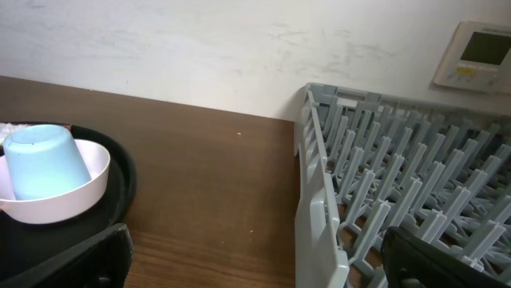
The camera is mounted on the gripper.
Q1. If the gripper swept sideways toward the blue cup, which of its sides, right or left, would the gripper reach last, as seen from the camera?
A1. left

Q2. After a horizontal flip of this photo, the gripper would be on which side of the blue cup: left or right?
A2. left

